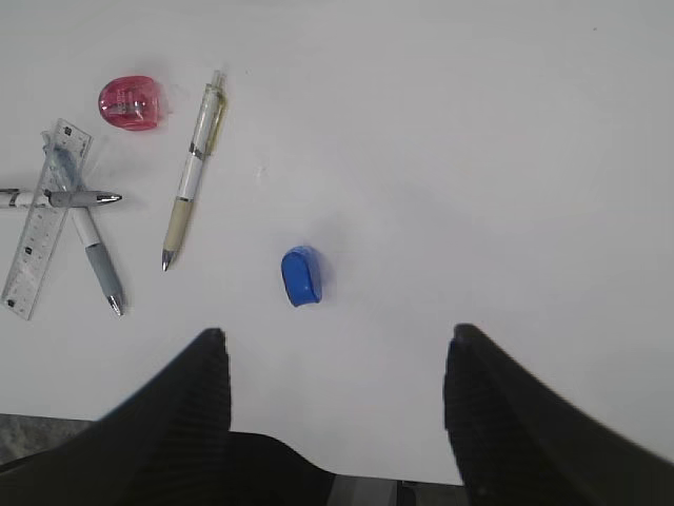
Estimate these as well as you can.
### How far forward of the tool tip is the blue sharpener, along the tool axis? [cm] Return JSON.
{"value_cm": 19.5}

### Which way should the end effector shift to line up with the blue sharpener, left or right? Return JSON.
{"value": "left"}

